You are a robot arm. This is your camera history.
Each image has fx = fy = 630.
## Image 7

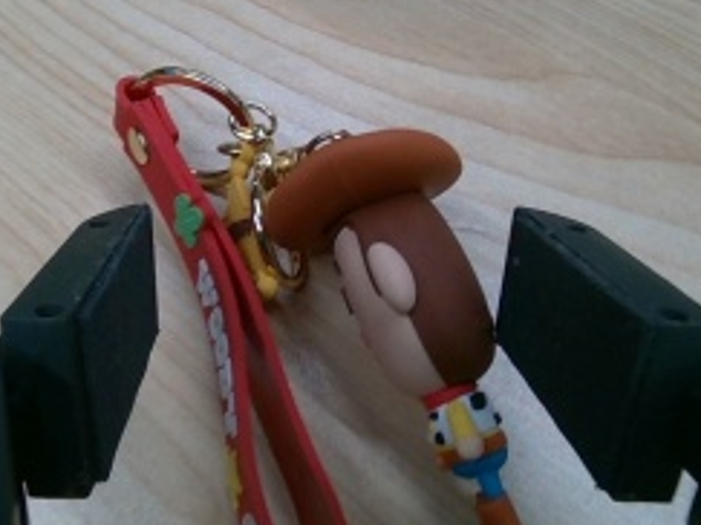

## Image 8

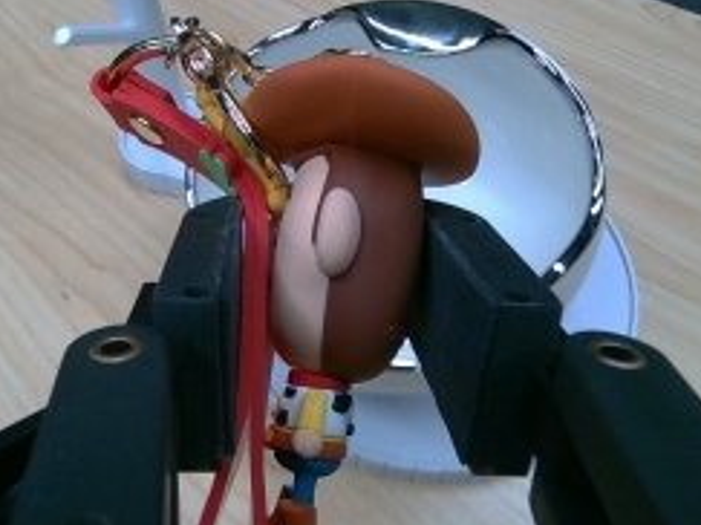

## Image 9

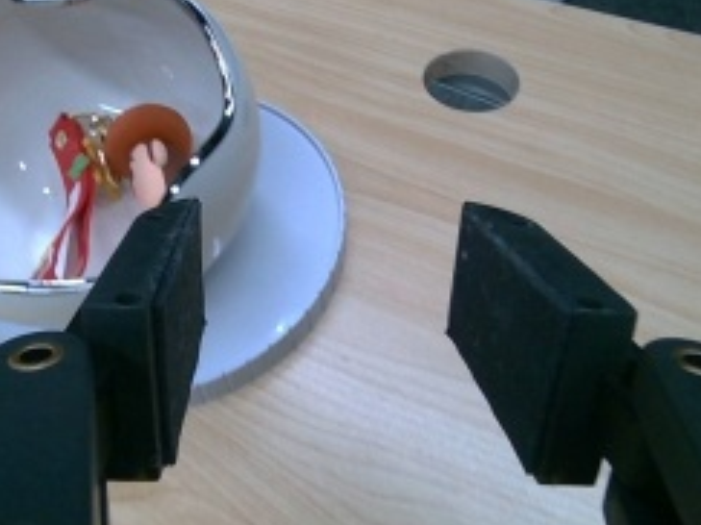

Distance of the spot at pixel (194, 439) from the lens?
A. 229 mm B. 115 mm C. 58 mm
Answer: A.
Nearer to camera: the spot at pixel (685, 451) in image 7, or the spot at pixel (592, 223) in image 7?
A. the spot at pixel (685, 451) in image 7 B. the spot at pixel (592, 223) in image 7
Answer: A.
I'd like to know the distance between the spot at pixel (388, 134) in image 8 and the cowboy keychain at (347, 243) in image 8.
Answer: 17 mm
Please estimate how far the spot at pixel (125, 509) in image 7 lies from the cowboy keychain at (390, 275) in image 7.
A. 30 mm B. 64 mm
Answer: B.
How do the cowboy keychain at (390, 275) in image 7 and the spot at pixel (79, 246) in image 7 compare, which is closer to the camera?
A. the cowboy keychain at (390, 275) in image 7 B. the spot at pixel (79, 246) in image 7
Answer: B.
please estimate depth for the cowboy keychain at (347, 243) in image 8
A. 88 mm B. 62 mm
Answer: A.
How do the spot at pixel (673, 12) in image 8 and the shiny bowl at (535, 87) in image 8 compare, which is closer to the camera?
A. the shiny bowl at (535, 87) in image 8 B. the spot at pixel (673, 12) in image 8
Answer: A.
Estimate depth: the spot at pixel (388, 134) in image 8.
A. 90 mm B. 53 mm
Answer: A.
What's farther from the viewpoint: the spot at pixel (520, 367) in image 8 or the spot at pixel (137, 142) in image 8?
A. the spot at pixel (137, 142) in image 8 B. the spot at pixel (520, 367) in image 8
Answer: A.
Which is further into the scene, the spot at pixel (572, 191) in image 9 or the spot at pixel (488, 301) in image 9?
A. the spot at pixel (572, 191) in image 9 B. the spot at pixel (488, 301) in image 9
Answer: A.
